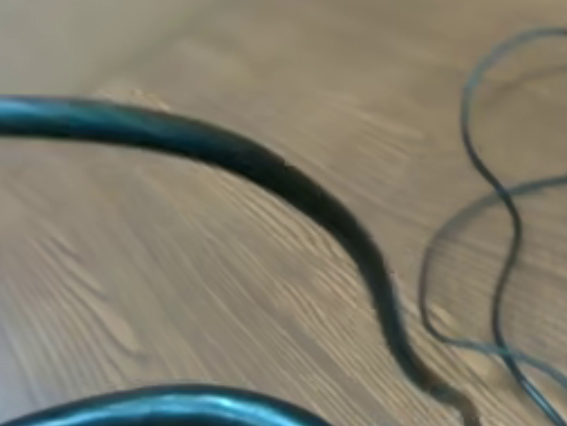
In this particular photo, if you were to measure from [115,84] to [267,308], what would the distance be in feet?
1.63

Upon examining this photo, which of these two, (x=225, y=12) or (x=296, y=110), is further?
(x=225, y=12)

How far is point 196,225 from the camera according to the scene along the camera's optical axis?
2.163 ft

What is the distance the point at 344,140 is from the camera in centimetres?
66.2

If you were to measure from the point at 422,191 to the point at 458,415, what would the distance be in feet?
0.67

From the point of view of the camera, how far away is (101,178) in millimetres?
790

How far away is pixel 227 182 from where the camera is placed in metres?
0.69

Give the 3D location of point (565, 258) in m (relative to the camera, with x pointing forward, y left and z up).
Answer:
(0.460, -0.187, -0.031)

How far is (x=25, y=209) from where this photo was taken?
801 millimetres

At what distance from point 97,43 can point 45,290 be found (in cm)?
37.9

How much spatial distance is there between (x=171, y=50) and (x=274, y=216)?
0.41 m

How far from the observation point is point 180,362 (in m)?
0.55

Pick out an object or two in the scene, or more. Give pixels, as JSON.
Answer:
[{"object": "cable", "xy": [70, 122]}]

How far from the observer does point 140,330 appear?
1.942ft

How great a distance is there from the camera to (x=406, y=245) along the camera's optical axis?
534mm

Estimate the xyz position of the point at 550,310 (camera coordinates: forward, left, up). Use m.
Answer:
(0.438, -0.168, -0.062)

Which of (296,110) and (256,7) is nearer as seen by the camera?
(296,110)

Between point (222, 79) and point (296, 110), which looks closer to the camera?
point (296, 110)
